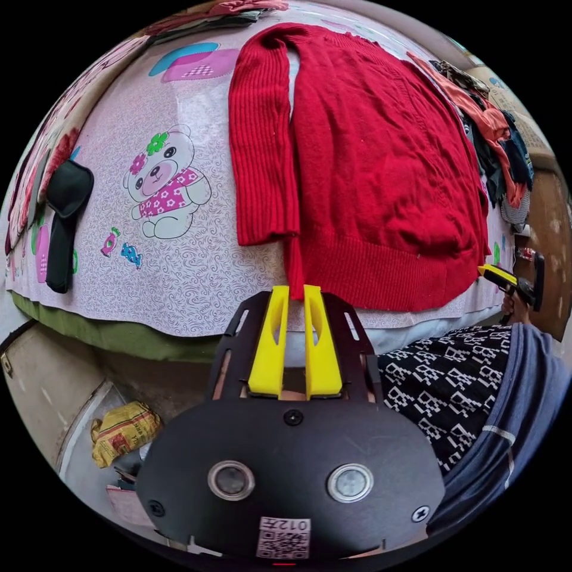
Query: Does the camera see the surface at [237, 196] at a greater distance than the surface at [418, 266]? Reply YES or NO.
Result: NO
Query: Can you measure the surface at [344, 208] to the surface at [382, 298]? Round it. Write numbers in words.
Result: twelve centimetres
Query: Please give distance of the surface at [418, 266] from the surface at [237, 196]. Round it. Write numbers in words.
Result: twenty-five centimetres
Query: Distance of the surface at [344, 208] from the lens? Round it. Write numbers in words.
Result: seventeen centimetres
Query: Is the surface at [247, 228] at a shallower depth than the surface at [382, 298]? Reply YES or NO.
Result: YES
